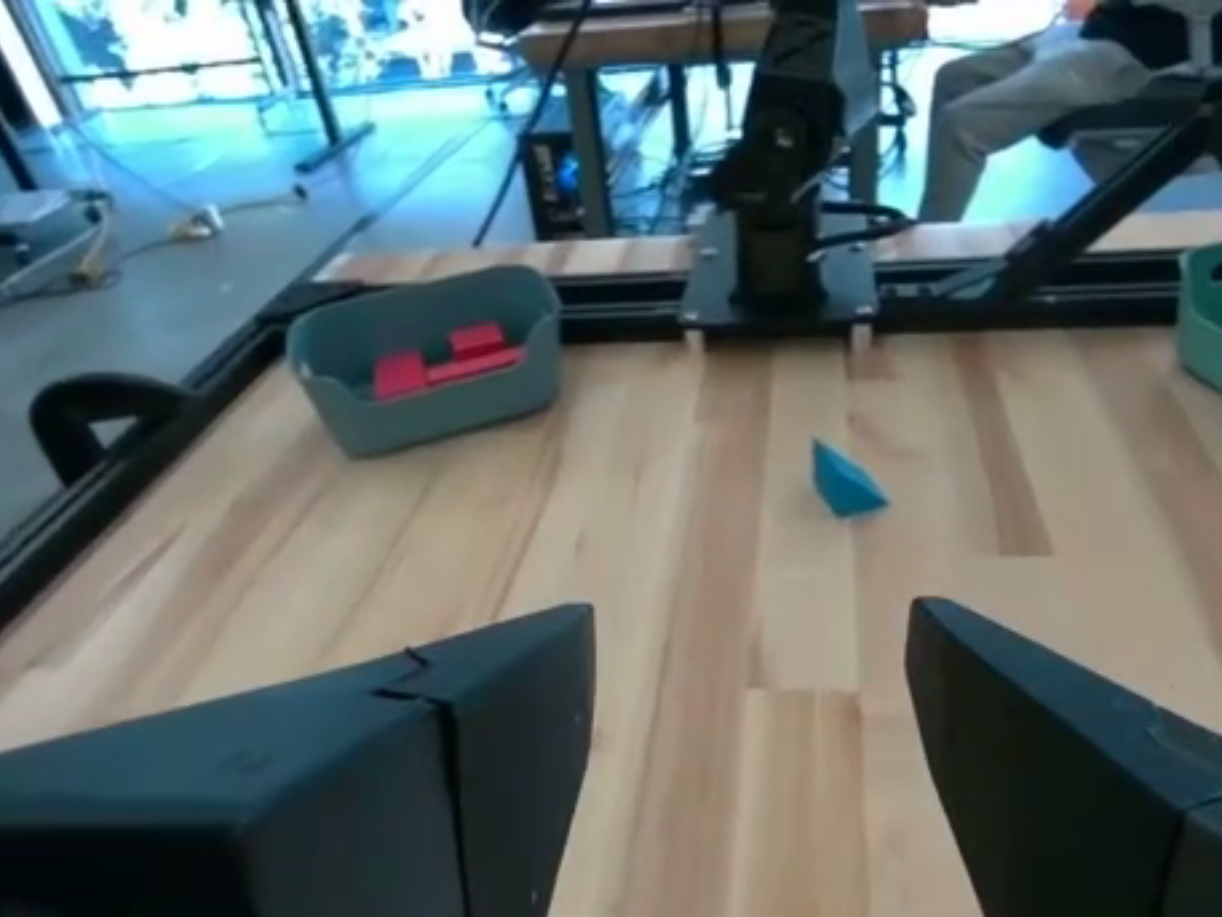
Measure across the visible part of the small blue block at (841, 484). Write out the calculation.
Real span ≈ 3.9 cm
Endpoints: (813, 456), (869, 512)
Apparent span = √((869 - 813)² + (512 - 456)²) = 79 px
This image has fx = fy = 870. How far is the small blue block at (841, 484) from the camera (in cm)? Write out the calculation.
Distance from the camera = focal length × real span / apparent span = 870 × 3.9 / 79 = 42.9 cm
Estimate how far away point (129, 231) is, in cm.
346.5
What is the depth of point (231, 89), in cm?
425.4
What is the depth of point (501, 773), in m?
0.07
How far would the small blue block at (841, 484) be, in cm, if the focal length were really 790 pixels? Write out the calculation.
Distance from the camera = focal length × real span / apparent span = 790 × 3.9 / 79 = 39.0 cm
